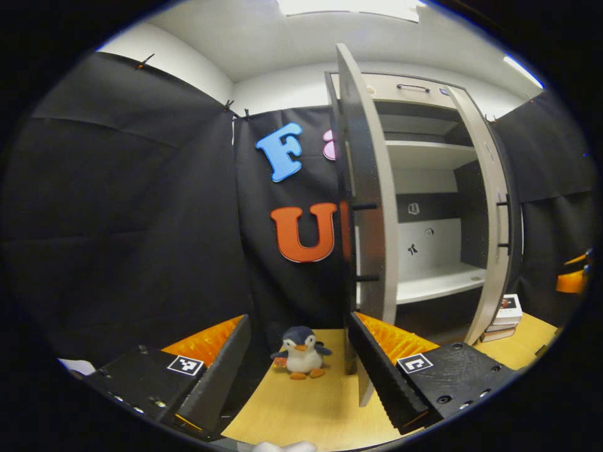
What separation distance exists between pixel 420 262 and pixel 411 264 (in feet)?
0.138

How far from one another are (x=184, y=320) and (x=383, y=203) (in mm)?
807

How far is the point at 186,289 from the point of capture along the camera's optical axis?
64.3 centimetres

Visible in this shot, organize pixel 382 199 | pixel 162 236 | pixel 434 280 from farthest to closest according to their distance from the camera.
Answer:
1. pixel 162 236
2. pixel 434 280
3. pixel 382 199

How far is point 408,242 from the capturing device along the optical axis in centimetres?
67.0

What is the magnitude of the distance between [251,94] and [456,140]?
160.3 cm

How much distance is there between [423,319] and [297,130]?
3.761ft

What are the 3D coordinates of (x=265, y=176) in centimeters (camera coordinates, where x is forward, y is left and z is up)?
(98.1, 18.3, 28.5)

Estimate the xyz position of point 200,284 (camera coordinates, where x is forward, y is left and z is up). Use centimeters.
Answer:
(70.1, 40.3, -26.6)

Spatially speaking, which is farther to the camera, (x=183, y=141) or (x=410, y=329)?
(x=183, y=141)

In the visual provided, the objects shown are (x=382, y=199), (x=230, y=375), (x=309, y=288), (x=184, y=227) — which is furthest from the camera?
(x=309, y=288)

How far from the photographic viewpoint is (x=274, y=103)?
4.276 ft

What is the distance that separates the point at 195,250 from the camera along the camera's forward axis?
70.3 cm

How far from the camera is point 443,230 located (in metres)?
0.648

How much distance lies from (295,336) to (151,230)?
2.028 feet

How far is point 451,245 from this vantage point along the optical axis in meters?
0.642

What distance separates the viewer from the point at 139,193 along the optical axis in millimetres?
502

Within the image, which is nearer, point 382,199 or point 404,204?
point 382,199

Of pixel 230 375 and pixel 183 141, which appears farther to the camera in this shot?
pixel 183 141

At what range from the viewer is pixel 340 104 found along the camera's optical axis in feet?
1.389

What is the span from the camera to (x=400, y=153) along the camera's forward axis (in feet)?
1.646

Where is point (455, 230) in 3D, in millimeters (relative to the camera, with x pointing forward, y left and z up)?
(639, -621, -19)

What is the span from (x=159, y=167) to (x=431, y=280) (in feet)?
3.367
